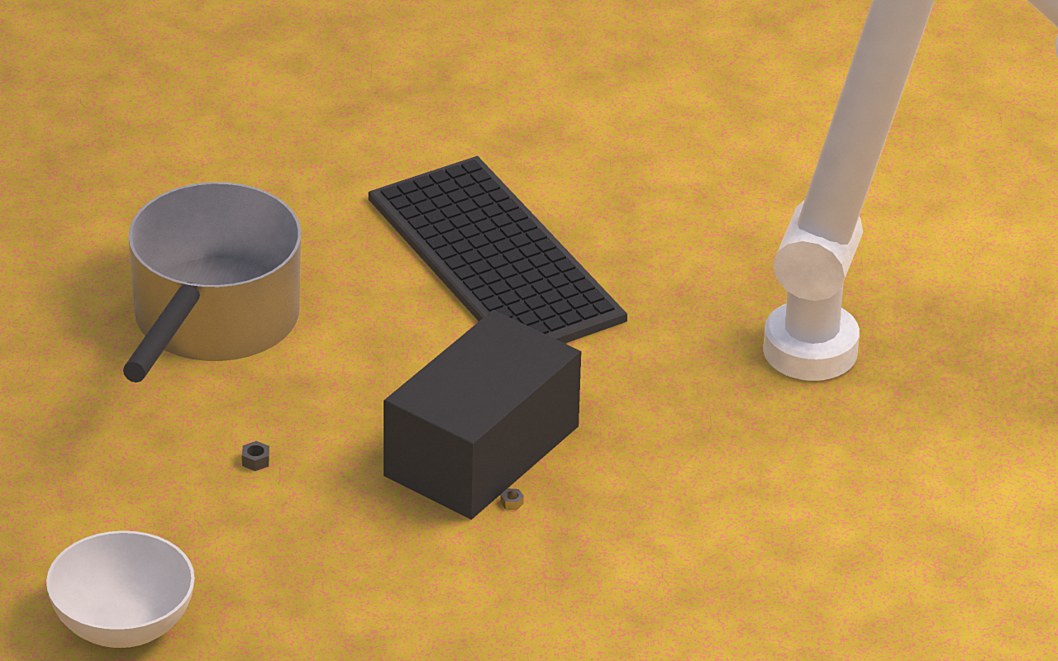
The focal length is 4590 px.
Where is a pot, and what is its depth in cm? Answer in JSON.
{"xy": [212, 273], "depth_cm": 462.7}
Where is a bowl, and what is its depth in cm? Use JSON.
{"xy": [121, 587], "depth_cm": 425.1}
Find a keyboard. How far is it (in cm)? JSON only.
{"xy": [495, 251], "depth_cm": 464.4}
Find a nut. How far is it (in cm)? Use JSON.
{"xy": [255, 455], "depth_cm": 441.3}
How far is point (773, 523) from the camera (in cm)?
435.2
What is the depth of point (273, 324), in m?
4.526
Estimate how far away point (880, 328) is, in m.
4.587
